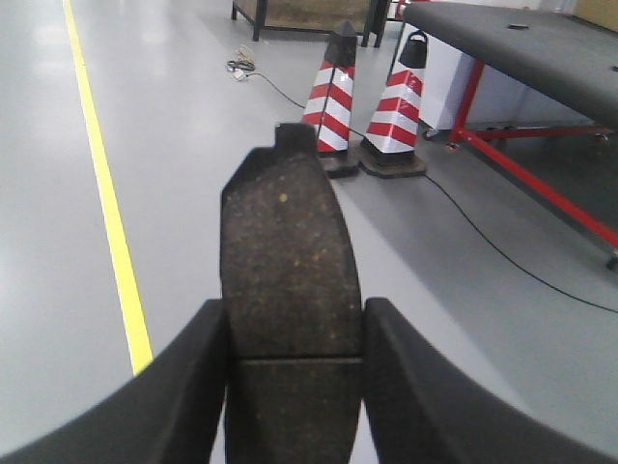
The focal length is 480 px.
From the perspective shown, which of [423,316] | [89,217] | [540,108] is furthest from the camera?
[540,108]

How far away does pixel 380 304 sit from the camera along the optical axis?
121 millimetres

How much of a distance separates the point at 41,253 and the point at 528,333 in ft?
5.42

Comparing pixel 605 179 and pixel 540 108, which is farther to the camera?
pixel 540 108

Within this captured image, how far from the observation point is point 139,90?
277.0 centimetres

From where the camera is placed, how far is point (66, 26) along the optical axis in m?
3.51

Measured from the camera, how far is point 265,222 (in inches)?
5.16

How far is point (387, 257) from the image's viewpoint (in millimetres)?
1870

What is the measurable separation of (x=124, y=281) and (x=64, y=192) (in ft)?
1.85

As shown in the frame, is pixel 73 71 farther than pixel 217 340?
Yes

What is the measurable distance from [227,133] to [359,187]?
29.72 inches

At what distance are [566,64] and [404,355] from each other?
71.70 inches

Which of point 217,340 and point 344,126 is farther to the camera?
point 344,126

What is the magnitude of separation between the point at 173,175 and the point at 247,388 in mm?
2031

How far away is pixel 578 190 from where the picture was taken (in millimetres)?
2605

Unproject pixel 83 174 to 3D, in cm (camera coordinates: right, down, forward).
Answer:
(-87.8, -15.0, 197.3)

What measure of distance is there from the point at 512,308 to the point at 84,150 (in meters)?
1.88

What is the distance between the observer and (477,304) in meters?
1.73

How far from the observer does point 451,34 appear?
194.8cm

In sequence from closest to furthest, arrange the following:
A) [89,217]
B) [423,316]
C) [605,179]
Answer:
[423,316] → [89,217] → [605,179]

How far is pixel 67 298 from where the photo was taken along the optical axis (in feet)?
4.67

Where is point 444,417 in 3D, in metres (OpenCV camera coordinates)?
(0.024, 0.033, 0.077)

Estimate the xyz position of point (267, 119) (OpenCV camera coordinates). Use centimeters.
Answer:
(-16.7, -52.8, 274.1)
